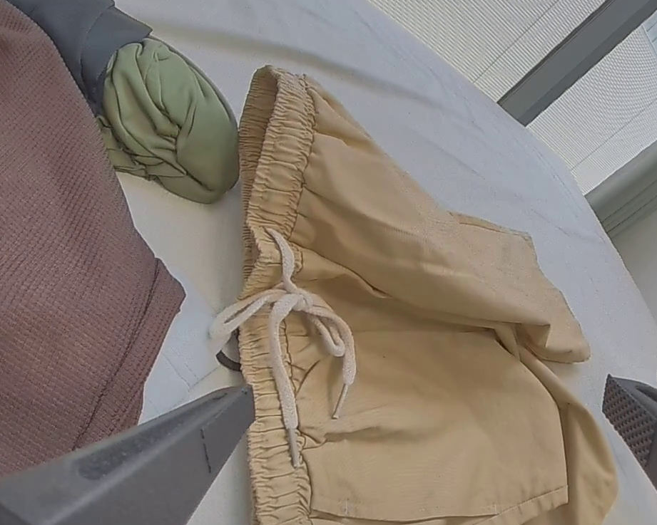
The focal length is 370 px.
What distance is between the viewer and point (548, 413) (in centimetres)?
28.5

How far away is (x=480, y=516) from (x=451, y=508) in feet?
0.109

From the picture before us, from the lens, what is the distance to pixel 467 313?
260mm

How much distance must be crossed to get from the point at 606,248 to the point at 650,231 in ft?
3.511

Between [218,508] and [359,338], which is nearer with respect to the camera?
[218,508]

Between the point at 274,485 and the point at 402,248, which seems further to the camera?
the point at 402,248

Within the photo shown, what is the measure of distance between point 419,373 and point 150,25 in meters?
0.389

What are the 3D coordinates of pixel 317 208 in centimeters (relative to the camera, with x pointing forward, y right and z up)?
(22.6, -0.7, 3.3)

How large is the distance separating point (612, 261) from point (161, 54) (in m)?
1.223

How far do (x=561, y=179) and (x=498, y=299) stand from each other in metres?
1.137

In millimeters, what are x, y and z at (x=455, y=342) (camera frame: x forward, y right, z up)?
(294, 102, -68)

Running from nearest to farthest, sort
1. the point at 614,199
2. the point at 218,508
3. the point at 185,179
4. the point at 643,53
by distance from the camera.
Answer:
the point at 218,508 → the point at 185,179 → the point at 643,53 → the point at 614,199

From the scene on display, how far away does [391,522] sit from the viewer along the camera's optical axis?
0.642 ft

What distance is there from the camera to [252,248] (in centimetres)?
23.3

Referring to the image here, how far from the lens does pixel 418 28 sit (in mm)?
1099

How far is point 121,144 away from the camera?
9.07 inches

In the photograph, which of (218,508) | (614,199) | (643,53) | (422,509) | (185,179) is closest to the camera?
(218,508)

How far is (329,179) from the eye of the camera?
221 millimetres

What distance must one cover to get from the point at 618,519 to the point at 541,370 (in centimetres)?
23.5

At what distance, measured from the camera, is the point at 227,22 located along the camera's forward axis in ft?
1.268

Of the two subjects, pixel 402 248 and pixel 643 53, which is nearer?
pixel 402 248

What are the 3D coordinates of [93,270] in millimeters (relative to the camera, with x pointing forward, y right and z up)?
(166, -110, -6)

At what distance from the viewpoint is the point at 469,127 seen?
2.455ft
